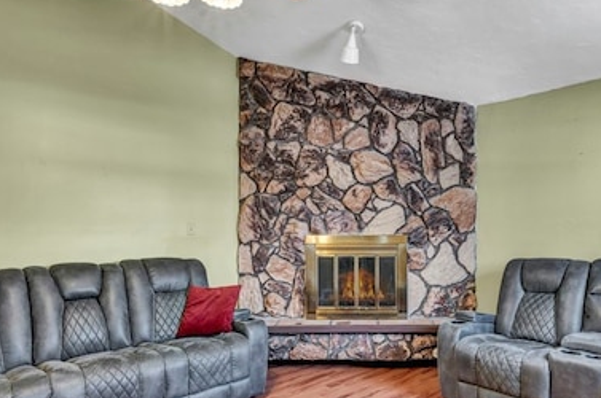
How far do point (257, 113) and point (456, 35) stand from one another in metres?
2.05

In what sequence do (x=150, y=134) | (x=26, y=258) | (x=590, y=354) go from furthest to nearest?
(x=150, y=134) > (x=26, y=258) > (x=590, y=354)

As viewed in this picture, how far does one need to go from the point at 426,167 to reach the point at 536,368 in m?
2.18

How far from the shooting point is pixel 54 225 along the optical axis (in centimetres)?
338

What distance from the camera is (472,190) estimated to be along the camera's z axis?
4131 millimetres

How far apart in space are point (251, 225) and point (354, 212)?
40.4 inches

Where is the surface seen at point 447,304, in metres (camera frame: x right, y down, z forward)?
(1.45, 1.05, 4.04)

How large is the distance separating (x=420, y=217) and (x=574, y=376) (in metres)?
2.04

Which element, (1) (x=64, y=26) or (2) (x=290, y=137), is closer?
(1) (x=64, y=26)

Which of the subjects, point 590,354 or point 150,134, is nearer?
point 590,354

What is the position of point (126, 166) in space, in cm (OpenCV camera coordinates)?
(-140, -25, 377)

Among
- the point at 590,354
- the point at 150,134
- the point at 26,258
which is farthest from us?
the point at 150,134

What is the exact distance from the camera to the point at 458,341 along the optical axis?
3.01 m

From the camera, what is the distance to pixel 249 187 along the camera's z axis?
438cm

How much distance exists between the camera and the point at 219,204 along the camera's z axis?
4280 mm

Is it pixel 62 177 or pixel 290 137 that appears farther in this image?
pixel 290 137

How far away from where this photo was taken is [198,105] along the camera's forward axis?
4.22 meters

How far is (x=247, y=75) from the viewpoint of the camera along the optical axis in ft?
14.5

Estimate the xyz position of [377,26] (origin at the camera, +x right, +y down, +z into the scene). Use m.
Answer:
(0.57, -1.25, 3.18)

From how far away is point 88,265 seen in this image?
10.9 ft

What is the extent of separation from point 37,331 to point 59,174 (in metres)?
1.14

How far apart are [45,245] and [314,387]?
227 cm

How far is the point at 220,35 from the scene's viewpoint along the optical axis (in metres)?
4.12
